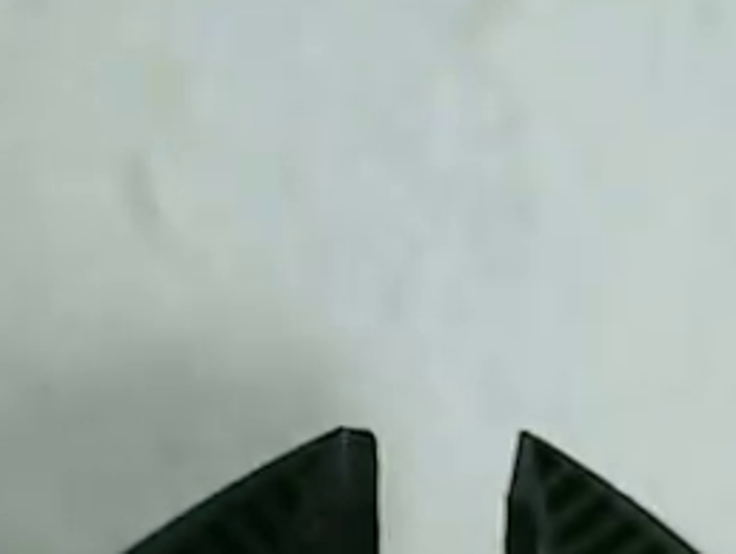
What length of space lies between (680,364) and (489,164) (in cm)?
3.7

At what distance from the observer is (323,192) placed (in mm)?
172

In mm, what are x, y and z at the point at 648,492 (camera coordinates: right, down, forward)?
(36, 28, 162)

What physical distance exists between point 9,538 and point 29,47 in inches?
2.54

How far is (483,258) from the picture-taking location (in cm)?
17.1

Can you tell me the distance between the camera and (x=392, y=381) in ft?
0.539

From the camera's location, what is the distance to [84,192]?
0.169m

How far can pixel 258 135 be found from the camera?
17.4 centimetres

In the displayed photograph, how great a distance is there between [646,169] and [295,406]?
0.193 ft

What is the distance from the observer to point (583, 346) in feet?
0.550

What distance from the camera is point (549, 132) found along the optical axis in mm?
177

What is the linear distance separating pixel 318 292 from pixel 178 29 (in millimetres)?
42

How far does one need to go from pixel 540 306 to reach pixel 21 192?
69mm

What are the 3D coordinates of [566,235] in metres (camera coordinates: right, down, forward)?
(0.027, -0.006, 0.173)

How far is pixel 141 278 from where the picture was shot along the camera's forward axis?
0.166 metres

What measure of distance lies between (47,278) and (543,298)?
0.064m

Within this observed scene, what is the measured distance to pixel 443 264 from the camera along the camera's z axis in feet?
0.557

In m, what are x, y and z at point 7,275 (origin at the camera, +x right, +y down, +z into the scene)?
(-0.045, 0.000, 0.165)
